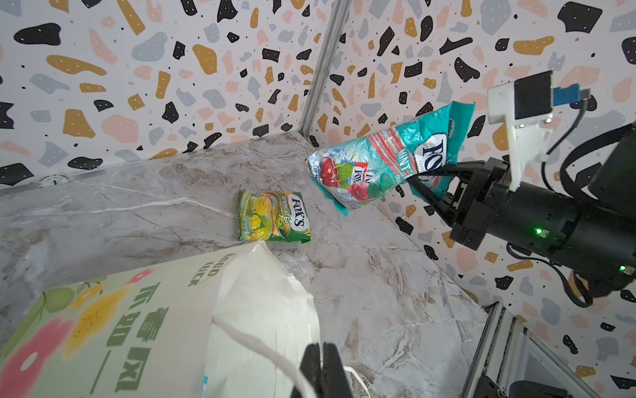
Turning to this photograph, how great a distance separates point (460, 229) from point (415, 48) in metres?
0.502

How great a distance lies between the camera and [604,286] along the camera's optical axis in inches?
8.02

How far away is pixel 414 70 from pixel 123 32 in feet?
1.867

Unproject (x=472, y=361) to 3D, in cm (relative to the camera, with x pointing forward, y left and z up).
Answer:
(48.5, -31.6, -30.9)

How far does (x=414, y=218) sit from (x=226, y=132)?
0.556m

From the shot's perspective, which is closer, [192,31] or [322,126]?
[192,31]

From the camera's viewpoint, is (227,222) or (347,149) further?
(227,222)

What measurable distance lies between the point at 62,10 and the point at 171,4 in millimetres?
143

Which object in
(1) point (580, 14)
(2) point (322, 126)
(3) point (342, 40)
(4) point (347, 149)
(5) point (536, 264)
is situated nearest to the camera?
(4) point (347, 149)

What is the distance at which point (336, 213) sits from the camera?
2.060ft

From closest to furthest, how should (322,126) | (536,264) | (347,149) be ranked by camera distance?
(347,149), (536,264), (322,126)

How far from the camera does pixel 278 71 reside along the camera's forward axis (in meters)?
0.675

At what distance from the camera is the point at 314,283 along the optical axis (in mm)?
475

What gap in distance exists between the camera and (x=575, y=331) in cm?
53.6

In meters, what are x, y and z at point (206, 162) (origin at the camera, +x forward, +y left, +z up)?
(0.598, 0.257, 0.077)

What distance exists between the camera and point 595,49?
1.390 ft

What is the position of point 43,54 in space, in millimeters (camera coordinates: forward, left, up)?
(377, 384, 189)

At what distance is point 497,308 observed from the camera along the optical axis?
1.987ft

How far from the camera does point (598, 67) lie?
16.78 inches

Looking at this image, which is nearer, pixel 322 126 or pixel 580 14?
pixel 580 14

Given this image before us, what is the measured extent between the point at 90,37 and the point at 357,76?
1.801 feet

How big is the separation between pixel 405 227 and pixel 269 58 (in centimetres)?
55.3

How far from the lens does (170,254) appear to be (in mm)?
426
